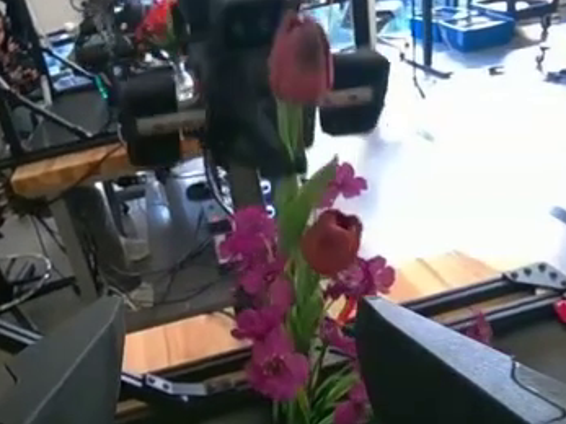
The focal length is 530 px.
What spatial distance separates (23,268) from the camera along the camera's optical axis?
2.229 metres

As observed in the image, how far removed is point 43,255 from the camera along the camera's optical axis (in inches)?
90.75

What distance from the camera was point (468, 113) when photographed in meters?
3.580

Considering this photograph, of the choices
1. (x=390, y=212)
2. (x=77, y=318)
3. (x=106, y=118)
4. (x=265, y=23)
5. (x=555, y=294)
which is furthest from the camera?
(x=390, y=212)

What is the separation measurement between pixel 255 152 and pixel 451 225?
7.408 ft

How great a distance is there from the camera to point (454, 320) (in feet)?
2.251

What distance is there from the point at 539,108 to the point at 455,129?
503 millimetres

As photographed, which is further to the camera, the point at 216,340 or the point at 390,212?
the point at 390,212

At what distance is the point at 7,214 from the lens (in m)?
1.531

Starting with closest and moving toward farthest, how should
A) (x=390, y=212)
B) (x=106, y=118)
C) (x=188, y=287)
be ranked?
(x=106, y=118) → (x=188, y=287) → (x=390, y=212)

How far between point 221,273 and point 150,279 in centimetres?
29.2

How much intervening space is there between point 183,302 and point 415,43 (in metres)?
3.424

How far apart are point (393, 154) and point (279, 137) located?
297.9 centimetres

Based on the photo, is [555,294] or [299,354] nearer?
[299,354]

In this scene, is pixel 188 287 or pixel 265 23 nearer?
pixel 265 23

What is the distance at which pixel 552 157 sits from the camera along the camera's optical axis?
2.879 meters

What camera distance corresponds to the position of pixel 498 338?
0.675m

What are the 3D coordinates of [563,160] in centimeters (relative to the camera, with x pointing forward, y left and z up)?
(282.6, -134.8, 24.6)

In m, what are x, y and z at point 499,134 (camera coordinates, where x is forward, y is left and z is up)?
(3.220, -1.200, 0.432)

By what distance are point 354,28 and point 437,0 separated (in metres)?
1.145

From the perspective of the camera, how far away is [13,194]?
1.510 m

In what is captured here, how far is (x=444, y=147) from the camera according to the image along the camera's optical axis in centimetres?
319.4

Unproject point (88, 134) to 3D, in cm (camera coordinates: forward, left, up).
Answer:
(157.8, 59.6, 24.0)
